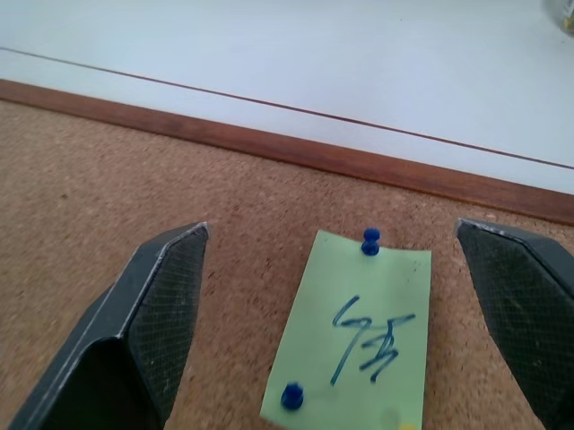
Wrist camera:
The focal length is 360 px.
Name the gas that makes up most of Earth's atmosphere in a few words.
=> Nitrogen gas
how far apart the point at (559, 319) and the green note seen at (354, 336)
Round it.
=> 8 centimetres
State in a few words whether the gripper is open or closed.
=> The gripper is open.
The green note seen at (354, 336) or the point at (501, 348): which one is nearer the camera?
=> The point at (501, 348)
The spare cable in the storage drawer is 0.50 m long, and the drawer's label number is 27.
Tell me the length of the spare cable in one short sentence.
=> The spare cable is 0.50 m long.
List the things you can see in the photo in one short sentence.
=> There is a pale green note with blue handwriting, blue pushpins, a cork surface, a brown strip, a white surface and two dark gripper fingers.
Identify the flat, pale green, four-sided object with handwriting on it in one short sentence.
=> It is a paper note.
